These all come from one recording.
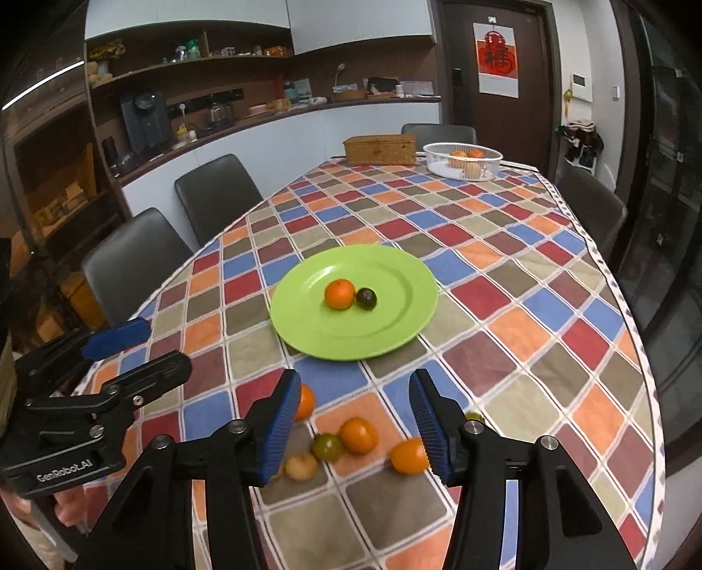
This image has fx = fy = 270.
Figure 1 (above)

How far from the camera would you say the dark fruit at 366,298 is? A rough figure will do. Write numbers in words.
thirty-three centimetres
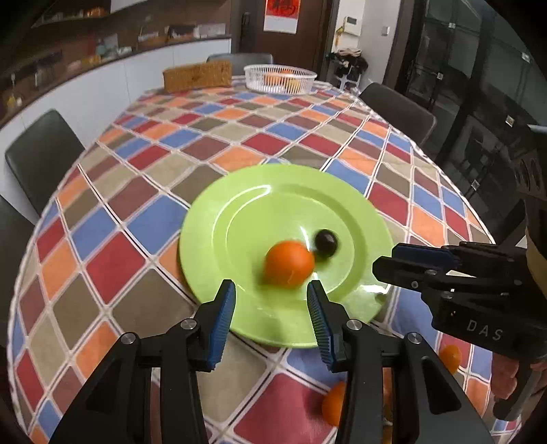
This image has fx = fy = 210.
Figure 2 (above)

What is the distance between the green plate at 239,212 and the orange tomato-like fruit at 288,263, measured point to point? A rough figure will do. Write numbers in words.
ten centimetres
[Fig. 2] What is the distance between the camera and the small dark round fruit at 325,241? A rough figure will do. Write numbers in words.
nineteen centimetres
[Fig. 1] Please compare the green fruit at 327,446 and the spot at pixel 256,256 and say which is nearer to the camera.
the green fruit at 327,446
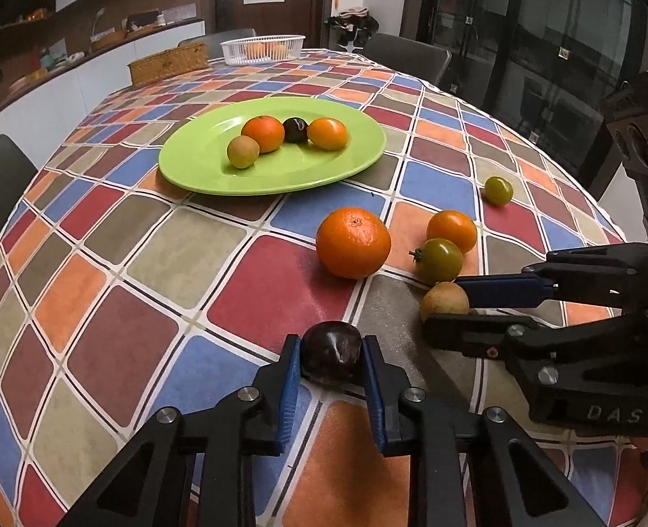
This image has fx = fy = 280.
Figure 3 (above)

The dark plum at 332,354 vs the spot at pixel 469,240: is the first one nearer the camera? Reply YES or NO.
YES
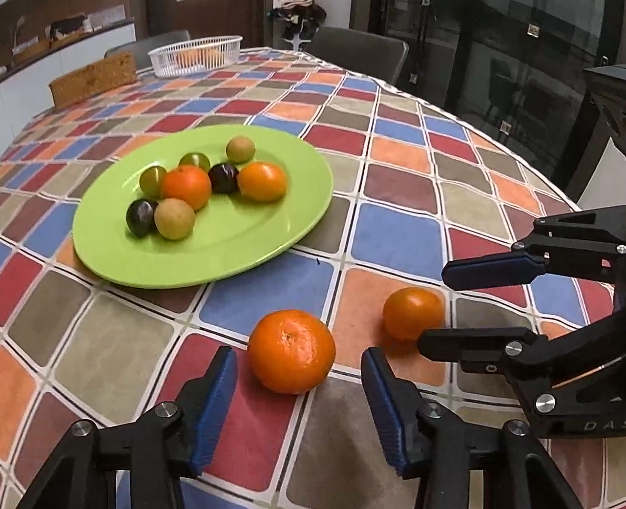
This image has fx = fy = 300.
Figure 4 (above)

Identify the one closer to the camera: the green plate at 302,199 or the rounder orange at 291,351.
the rounder orange
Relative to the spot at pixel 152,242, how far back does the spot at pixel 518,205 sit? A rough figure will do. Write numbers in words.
nine centimetres
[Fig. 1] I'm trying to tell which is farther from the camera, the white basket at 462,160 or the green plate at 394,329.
the white basket
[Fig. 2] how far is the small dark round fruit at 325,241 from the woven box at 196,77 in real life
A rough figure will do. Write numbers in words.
seventy-four centimetres
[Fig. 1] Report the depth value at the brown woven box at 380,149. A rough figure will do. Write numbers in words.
eighty-four centimetres
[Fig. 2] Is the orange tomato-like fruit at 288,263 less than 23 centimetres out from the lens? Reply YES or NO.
YES
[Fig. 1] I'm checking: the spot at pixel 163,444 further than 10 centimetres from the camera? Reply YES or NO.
NO
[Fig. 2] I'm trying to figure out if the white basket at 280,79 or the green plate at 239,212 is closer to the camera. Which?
the green plate
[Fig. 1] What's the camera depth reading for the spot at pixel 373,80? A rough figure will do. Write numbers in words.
one hundred fifty-six centimetres
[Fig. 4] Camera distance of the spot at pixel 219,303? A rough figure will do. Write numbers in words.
seventeen centimetres
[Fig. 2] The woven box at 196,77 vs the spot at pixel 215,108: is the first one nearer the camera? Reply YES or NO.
NO
